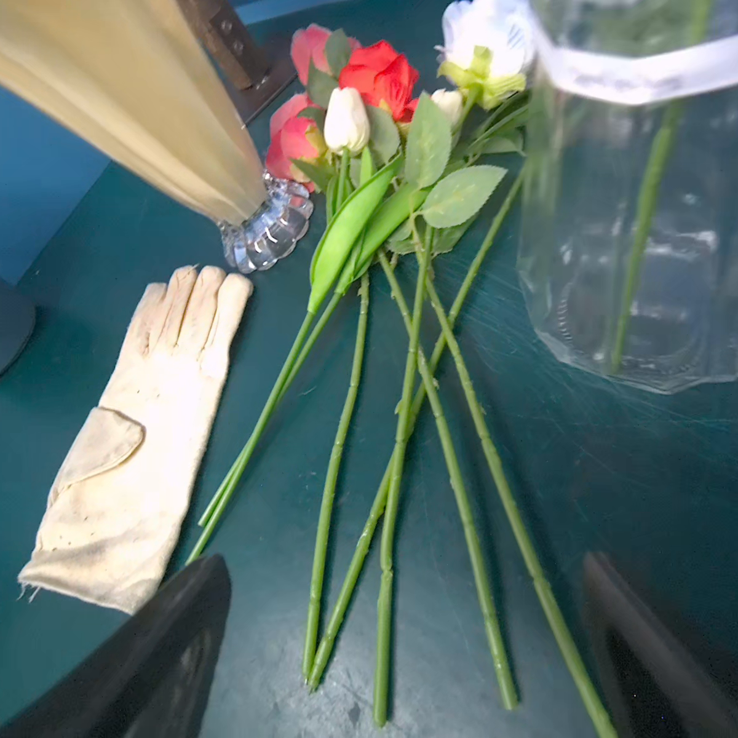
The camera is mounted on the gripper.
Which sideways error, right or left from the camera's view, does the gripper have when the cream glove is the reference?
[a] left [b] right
b
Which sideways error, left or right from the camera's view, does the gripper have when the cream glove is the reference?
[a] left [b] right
b
